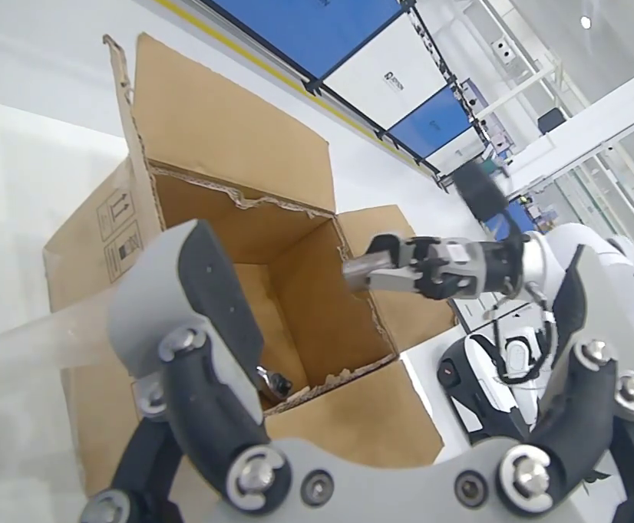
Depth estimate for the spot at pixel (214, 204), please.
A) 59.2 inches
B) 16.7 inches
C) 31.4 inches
B)
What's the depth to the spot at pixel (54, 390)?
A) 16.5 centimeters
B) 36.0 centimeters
B)
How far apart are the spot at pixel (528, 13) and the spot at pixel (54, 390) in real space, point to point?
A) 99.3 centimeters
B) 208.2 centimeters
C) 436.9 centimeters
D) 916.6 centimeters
D)
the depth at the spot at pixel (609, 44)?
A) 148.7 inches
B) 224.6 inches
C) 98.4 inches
B)
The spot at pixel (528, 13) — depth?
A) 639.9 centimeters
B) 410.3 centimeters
A)
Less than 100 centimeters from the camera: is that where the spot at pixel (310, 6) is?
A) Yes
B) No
B)
